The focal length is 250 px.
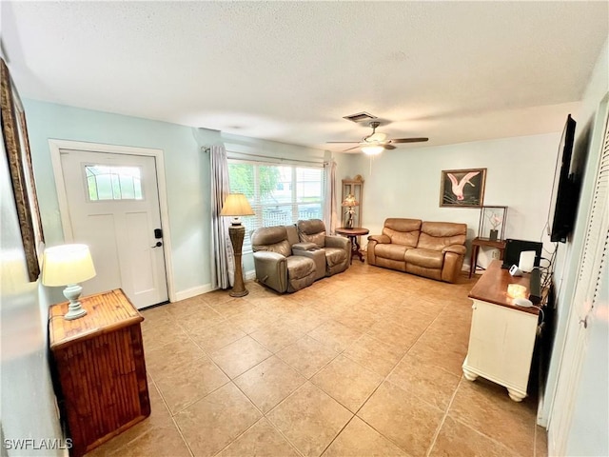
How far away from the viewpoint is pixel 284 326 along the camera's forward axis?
9.27 feet

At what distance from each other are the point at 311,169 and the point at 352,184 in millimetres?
1247

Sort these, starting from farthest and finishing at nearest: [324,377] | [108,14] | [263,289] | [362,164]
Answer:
1. [362,164]
2. [263,289]
3. [324,377]
4. [108,14]

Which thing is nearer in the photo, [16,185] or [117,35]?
[16,185]

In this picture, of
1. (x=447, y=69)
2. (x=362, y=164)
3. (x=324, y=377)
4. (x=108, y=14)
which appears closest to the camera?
(x=108, y=14)

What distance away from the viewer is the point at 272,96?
2277 millimetres

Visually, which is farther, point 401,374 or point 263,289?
point 263,289

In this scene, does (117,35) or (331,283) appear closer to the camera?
(117,35)

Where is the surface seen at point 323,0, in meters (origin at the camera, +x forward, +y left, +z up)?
(1.12, -0.08, 1.02)

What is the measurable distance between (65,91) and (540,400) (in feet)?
14.4

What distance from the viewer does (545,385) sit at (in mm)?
1714

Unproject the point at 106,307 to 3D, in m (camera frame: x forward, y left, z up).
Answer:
(1.77, 1.41, -0.56)

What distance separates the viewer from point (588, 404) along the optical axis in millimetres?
905

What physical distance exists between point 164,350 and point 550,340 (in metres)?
3.36

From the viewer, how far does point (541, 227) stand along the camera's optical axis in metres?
3.94

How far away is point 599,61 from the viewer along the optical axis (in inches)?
61.0

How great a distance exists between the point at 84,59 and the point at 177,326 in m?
2.51

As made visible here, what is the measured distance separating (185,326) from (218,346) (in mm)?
614

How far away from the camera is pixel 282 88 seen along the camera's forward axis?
209cm

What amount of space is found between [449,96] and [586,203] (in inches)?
53.7

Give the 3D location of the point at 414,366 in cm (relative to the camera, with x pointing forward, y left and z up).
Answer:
(219, -97, -121)

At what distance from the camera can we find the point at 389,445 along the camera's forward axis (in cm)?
152

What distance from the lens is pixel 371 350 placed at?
240 cm
